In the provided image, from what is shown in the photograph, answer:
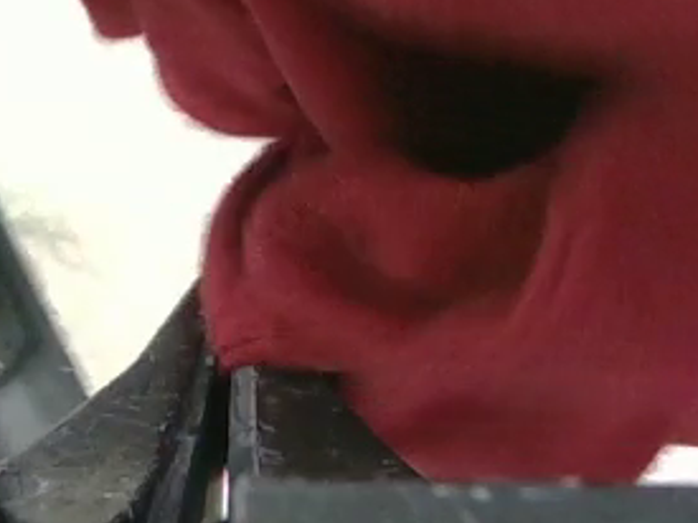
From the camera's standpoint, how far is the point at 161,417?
9.2 centimetres

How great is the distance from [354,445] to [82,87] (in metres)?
0.511

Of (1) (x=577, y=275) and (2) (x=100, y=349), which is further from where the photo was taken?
(2) (x=100, y=349)

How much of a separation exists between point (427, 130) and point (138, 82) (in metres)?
0.451

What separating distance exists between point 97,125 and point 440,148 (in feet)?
1.542

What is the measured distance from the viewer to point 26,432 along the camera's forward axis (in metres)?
0.554

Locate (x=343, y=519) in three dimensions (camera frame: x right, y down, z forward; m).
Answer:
(0.000, 0.008, 0.034)

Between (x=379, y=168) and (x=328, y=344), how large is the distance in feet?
0.065

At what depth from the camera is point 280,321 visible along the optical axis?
0.368ft

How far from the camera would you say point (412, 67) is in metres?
0.101

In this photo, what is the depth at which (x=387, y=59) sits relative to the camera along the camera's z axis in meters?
0.100

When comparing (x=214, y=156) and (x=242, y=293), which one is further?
(x=214, y=156)

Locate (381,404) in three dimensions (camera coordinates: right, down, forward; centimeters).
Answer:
(0.3, 1.6, 11.4)

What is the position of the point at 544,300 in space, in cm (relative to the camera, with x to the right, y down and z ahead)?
(1.9, 0.4, 10.2)

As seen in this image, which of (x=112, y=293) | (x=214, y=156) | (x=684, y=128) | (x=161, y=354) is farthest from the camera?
(x=112, y=293)

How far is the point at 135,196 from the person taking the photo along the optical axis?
0.525 m

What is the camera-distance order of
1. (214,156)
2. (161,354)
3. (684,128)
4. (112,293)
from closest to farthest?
(684,128) → (161,354) → (214,156) → (112,293)

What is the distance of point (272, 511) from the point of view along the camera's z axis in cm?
3.4

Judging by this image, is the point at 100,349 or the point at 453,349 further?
the point at 100,349

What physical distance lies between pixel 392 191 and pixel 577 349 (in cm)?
2.5

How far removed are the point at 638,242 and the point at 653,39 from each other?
2.4 centimetres

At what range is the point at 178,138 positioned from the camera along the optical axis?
50.9 centimetres

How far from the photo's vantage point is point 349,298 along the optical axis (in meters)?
0.112
